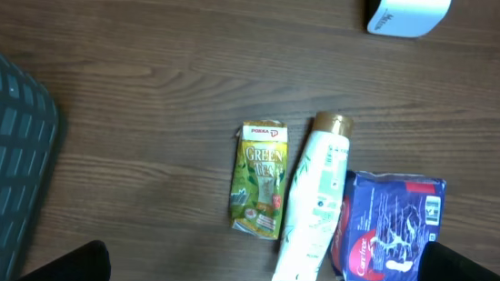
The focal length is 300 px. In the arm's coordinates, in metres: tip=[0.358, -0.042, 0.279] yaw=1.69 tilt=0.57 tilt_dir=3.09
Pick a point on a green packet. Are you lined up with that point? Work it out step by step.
Green packet: pixel (256, 193)
Spot straight below the gripper: (234, 204)
Error right in the picture: about 0.025 m
Error up in the picture: about 0.014 m
Picture right, in the arm's axes = (cos(yaw), sin(yaw)) = (cos(1.69), sin(1.69)) = (-0.119, 0.993)
Picture up, in the arm's axes = (-sin(yaw), cos(yaw)) = (-0.993, -0.119)
Move = error right * picture right + error up * picture up = 0.025 * (-0.119, 0.993) + 0.014 * (-0.993, -0.119) = (-0.017, 0.023) m
Goal = tip + move = (0.358, -0.042) + (-0.017, 0.023) = (0.341, -0.019) m
Length of the move = sqrt((-0.017)^2 + 0.023^2) = 0.029 m
Lined up (within 0.02 m)? 0.029 >= 0.02, so no
